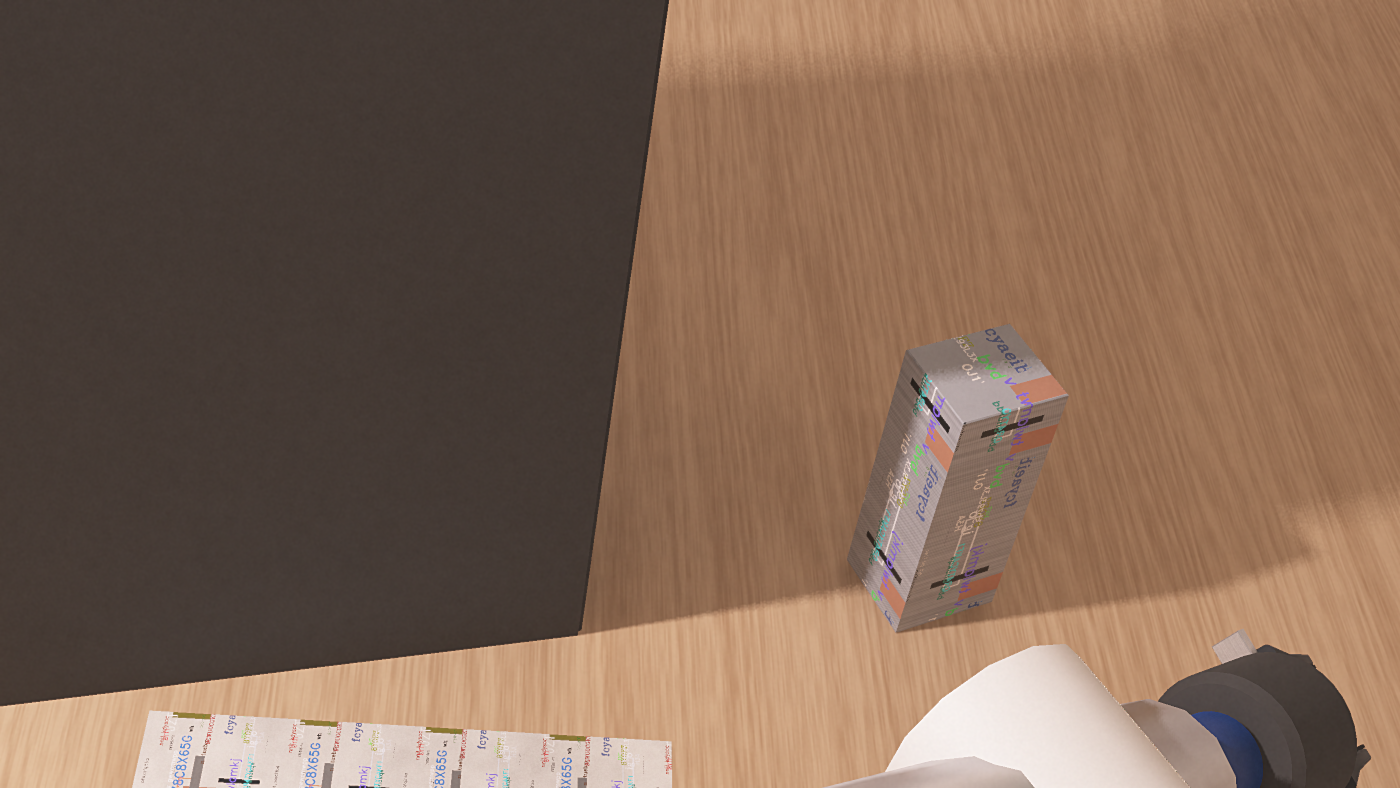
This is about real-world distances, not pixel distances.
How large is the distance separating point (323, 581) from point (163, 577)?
8.7 centimetres

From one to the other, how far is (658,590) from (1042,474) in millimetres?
293

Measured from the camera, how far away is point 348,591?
107.5 cm

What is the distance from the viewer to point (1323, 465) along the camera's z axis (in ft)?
4.432

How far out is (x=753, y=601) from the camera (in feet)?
3.920

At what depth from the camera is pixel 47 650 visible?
1.046 metres

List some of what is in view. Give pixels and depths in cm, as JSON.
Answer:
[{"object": "box", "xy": [954, 474], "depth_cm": 109.3}]

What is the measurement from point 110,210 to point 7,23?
10.5cm

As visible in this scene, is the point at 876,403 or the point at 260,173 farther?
the point at 876,403

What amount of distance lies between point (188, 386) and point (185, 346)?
27 mm

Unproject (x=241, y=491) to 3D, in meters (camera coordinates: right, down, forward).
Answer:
(-0.239, 0.051, 0.996)

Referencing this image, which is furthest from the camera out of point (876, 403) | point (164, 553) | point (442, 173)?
point (876, 403)

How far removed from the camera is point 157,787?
1046mm

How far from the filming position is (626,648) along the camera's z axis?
45.50 inches

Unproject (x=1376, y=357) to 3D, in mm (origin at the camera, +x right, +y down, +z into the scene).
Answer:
(511, -28, 1443)

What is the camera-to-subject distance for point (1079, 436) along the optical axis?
52.73 inches

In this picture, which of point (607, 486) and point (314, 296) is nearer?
point (314, 296)

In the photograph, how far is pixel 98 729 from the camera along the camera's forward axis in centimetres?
106.7
